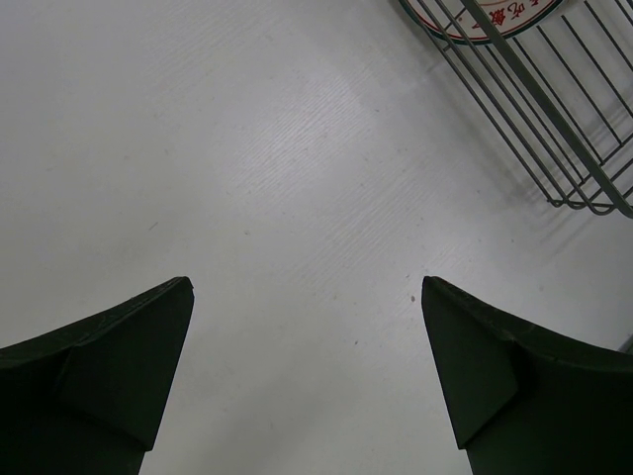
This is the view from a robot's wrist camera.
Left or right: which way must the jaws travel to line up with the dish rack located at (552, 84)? right
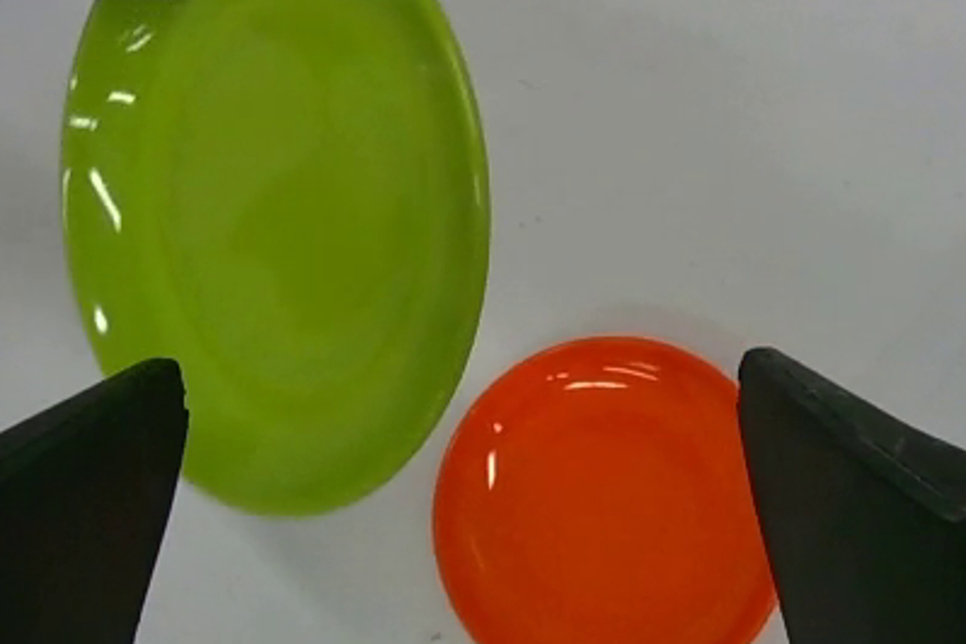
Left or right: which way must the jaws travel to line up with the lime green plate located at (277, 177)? left
